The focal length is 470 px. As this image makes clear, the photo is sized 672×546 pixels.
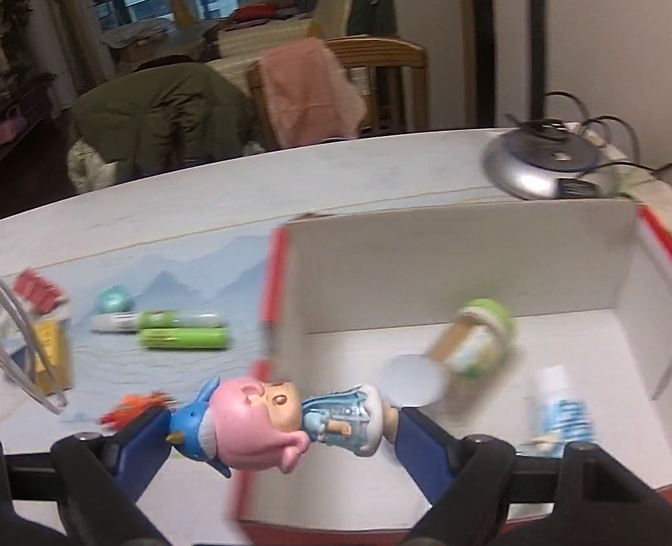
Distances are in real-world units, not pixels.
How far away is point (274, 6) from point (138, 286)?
11.575 ft

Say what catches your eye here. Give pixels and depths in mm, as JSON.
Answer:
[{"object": "table", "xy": [168, 187], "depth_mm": 640}, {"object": "red box", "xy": [455, 246], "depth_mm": 337}]

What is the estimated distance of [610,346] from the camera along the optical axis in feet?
1.12

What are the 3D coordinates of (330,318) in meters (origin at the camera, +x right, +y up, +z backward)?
(-0.004, -0.036, -0.378)

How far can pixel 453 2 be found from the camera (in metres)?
1.85

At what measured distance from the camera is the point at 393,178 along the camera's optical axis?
57.9 cm

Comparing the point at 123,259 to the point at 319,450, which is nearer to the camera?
the point at 319,450

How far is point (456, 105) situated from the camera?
217.9cm

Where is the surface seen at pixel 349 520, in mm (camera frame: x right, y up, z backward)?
(11, -153, -266)

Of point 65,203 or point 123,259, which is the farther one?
point 65,203

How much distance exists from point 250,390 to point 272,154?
57.6cm

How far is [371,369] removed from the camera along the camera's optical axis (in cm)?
35.6

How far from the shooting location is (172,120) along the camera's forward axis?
124.6 centimetres

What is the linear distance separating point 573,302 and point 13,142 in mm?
4132

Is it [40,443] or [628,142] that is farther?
[628,142]

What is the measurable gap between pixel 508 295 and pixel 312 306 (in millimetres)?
158

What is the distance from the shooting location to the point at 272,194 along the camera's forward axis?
581 mm

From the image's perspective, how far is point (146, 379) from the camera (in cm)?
37.3
